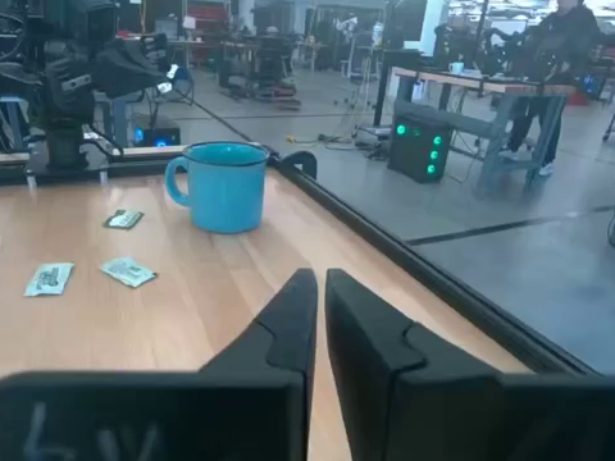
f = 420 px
Quick one: depth of the spot at pixel x=180, y=168? [inches] A rough figure will do. Format: JSON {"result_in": 27}
Straight-line distance, the spot at pixel x=549, y=347 to the spot at pixel x=610, y=275? [inches] A rough figure will do. Format: JSON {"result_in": 96}
I need to know: is the spot at pixel x=610, y=275 nearer the camera than the spot at pixel x=438, y=182 is? Format: JSON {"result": true}
Tell me how far into the scene the spot at pixel x=74, y=219 sits, measured from the camera. [inches] A rough figure will do. Format: JSON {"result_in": 21}
depth check: the spot at pixel x=10, y=22 beyond the spot at pixel x=395, y=36? Format: JSON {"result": false}
Measure the spot at pixel x=10, y=22 to the spot at pixel x=180, y=168, straight line. [inches] A rough figure will do. Format: JSON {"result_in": 12}
What's the z-distance of the spot at pixel x=549, y=347 from the camera? [inches] A rough figure will do. Format: JSON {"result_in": 14}
What's the distance between the spot at pixel x=438, y=182 and the spot at pixel x=74, y=219? [inches] A rough figure will do. Format: JSON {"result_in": 132}
